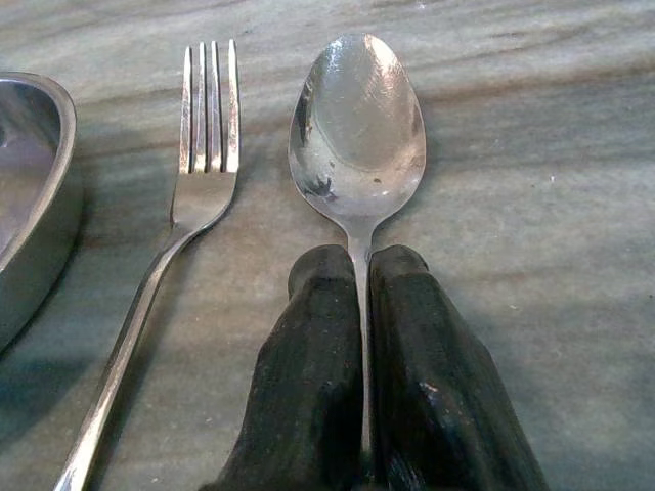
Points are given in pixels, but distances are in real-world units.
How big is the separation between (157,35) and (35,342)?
0.518ft

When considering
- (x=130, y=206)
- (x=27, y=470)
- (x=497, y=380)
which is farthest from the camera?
(x=130, y=206)

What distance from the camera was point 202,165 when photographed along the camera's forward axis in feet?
0.428

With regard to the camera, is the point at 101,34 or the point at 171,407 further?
the point at 101,34

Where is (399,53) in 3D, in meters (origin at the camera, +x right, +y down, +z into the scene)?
(0.026, -0.067, 0.150)

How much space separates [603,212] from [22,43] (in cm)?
29.6

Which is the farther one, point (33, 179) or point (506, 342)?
point (33, 179)

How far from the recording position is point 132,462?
0.086 metres

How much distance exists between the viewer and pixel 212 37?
0.188 meters

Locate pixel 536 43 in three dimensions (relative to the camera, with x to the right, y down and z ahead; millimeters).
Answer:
(70, -65, 137)

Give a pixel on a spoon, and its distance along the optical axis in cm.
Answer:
[358,122], 12.2 cm

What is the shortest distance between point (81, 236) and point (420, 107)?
113 mm

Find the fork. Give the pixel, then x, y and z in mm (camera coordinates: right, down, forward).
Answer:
(206, 153), at (-39, -28, 133)

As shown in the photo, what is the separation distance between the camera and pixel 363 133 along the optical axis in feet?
0.399

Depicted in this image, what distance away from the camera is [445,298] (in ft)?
0.273

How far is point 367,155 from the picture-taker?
121 mm

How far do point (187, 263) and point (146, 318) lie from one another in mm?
18

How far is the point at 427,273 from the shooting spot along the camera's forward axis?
9.2cm

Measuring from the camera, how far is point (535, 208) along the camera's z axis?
10.2 centimetres
